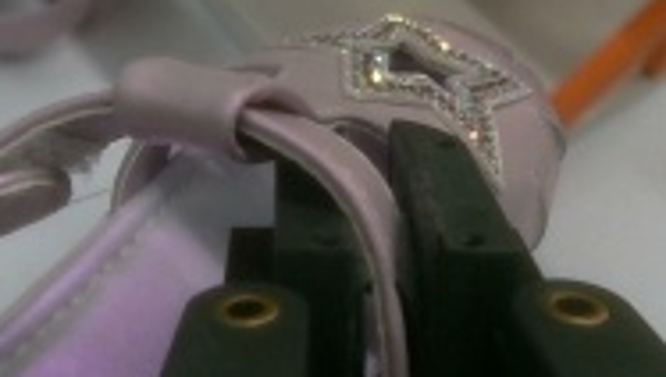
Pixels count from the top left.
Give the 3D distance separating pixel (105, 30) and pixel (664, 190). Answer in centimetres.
20.7

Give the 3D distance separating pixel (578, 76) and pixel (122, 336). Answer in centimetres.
16.3

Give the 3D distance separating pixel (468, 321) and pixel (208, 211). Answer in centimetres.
9.0

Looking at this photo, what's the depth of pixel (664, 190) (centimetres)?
29.0

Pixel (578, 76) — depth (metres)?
0.236

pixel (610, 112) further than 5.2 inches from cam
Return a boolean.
true

